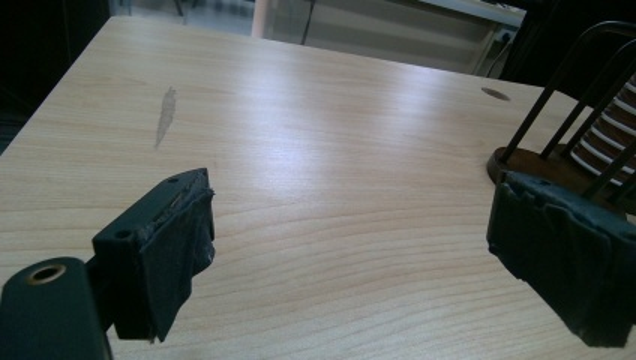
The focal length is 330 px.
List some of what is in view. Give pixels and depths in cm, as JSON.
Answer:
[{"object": "holder", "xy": [570, 143], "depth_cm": 32.1}]

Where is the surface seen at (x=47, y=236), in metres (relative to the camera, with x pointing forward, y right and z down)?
(0.138, -0.116, 0.024)

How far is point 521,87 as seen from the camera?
621 millimetres

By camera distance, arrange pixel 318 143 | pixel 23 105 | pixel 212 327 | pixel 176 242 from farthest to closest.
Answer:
pixel 23 105, pixel 318 143, pixel 212 327, pixel 176 242

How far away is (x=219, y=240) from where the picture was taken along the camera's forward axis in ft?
0.518

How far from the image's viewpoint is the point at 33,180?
0.527 feet

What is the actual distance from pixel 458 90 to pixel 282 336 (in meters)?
0.466

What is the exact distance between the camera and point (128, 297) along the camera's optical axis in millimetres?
64

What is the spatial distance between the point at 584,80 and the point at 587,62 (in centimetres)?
7.2

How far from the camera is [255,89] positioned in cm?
31.3

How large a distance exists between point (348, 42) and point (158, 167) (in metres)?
1.575

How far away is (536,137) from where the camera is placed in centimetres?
40.2

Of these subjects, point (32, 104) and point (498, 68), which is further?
point (498, 68)

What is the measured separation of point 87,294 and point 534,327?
7.44 inches

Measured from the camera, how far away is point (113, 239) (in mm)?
60

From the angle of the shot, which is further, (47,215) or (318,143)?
(318,143)

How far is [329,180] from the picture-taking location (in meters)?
0.220

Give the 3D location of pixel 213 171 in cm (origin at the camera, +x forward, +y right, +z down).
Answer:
(19.9, -6.4, -0.5)
